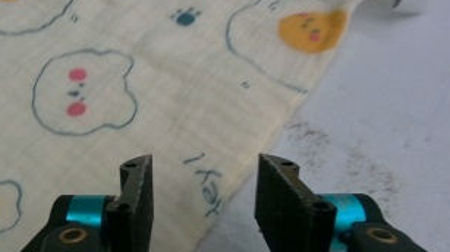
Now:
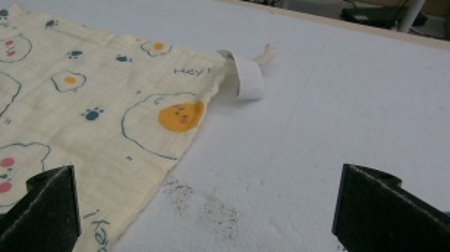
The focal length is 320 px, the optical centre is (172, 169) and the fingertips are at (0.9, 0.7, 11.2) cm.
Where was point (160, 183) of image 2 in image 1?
[284, 125]
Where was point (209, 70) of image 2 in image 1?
out of view
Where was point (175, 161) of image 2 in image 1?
[305, 95]
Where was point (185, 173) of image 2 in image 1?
[316, 113]
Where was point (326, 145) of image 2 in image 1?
out of view
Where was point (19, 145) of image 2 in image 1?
[92, 53]
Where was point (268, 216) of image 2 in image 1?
[442, 189]
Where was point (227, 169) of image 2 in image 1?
[378, 113]
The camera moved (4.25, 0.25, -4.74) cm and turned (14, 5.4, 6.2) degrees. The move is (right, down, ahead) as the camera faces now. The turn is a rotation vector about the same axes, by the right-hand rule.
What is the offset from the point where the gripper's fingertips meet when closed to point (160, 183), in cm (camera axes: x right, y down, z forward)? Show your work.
Same point in image 1: (284, 125)
Lens distortion: small
Corrected for the turn = (284, 125) rotated by (-14, -5.4, -6.2) degrees = (249, 194)
Shift in x = 249 - 160 = 89 px
Pixels from centre = 249 - 172 = 77 px
Depth = (focal length × move right - pixels from centre × move ahead) / shift = (320 × 4.25 - 77 × (-4.74)) / 89 = (1360 - (-364.98)) / 89 = 1724.98 / 89 = 19.4 cm
Right of the camera = (x - centre x) × depth / focal length = (160 - 172) × 19.4 / 320 = -0.7 cm
Down from the camera = (y - centre y) × depth / focal length = (183 - 169) × 19.4 / 320 = 0.8 cm
From the fingertips = (right, down, depth) - fingertips = (-0.7, 0.8, 19.4) - (0.9, 0.7, 11.2) = (-1.6, 0.1, 8.2) cm
Between the fingers? no
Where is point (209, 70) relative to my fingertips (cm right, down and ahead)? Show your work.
Same point in image 1: out of view, so can't triangulate
Depth by eye ≈ 28.2 cm
Right of the camera = (x - centre x) × depth / focal length = (209 - 172) × 28.2 / 320 = 3.3 cm
Down from the camera = (y - centre y) × depth / focal length = (70 - 169) × 28.2 / 320 = -8.7 cm
From the fingertips = (right, down, depth) - fingertips = (3.3, -8.7, 28.2) - (0.9, 0.7, 11.2) = (2.4, -9.4, 17.0) cm
Between the fingers? no
